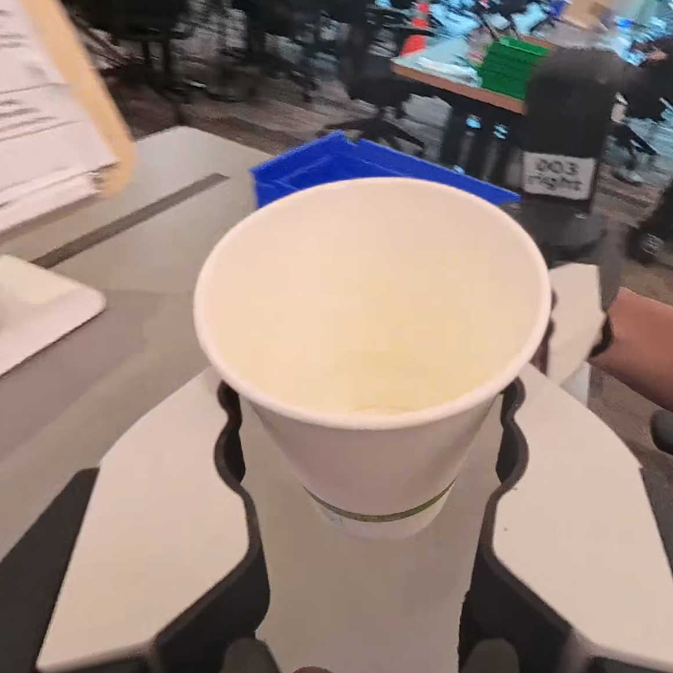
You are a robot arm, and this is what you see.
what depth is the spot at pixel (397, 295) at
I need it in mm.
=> 156 millimeters.
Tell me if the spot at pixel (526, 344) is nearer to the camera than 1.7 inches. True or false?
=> False.
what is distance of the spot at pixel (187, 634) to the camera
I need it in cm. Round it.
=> 6 centimeters.
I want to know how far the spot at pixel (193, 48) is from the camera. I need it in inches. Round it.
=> 172 inches.
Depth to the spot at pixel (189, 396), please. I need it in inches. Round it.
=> 4 inches.
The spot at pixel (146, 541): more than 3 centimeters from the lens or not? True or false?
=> True.
